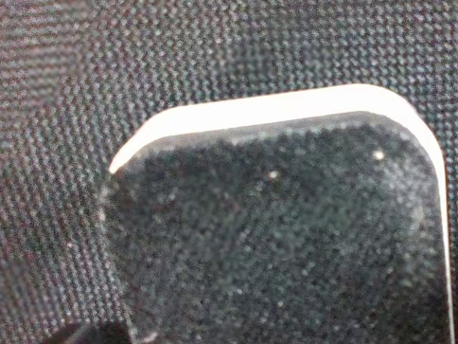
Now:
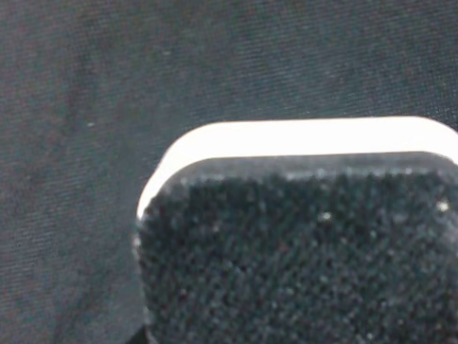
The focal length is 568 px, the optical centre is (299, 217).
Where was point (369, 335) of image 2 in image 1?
moved
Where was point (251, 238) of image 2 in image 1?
moved
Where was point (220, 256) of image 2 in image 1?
moved
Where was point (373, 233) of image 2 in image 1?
moved
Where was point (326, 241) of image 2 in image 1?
moved
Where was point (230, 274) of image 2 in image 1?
moved
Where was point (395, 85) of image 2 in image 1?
out of view
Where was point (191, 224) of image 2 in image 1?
moved
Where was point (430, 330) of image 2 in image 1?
moved
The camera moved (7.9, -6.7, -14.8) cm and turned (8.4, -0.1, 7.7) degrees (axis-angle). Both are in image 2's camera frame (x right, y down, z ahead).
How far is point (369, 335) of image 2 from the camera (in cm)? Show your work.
Same point in image 1: it moved, so can't triangulate
Estimated depth ~ 8.9 cm
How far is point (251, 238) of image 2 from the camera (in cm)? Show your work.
Same point in image 1: it moved, so can't triangulate
Estimated depth ~ 8.4 cm
